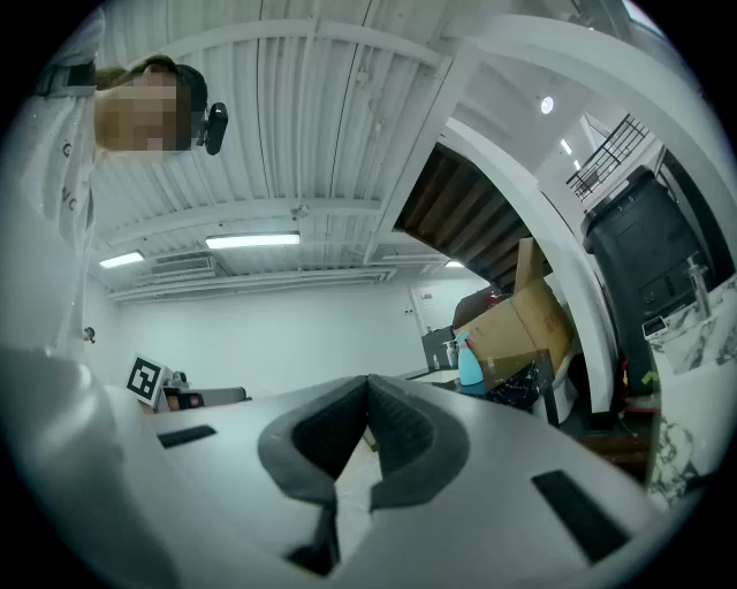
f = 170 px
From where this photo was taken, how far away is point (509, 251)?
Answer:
~201.4 centimetres
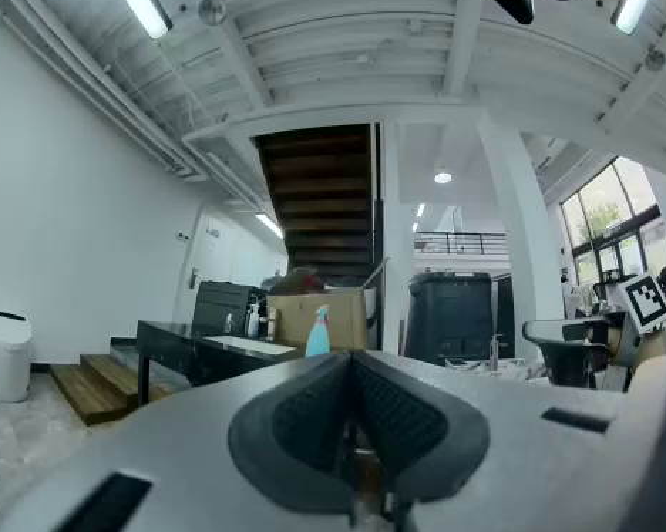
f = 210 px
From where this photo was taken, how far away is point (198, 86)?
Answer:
~146.1 centimetres
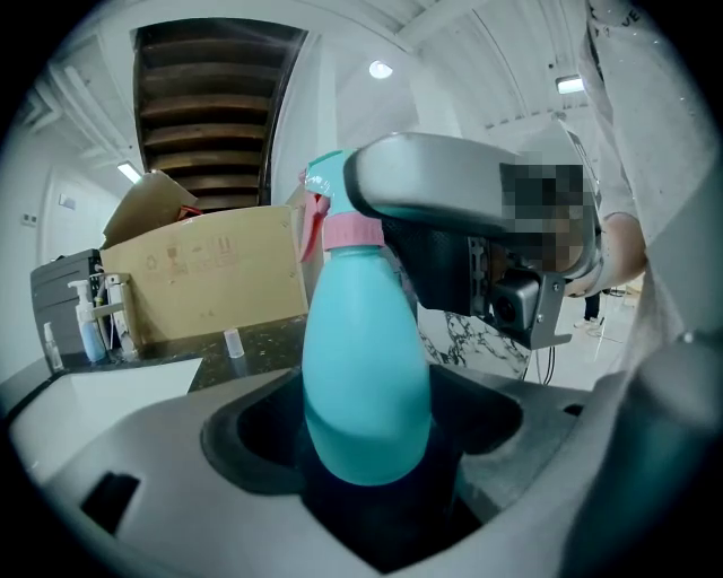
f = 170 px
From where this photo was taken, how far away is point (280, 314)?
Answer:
~40.6 centimetres
